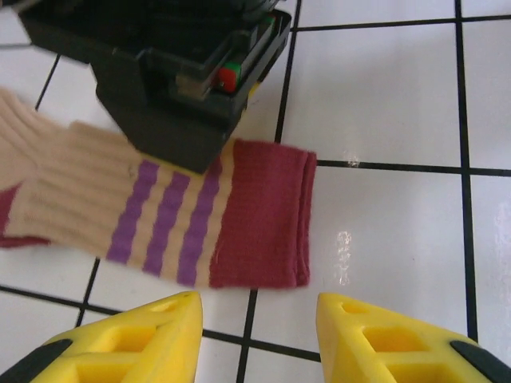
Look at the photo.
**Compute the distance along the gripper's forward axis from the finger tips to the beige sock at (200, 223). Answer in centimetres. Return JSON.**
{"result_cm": 8.7}

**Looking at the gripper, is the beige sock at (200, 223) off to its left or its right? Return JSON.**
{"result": "left"}

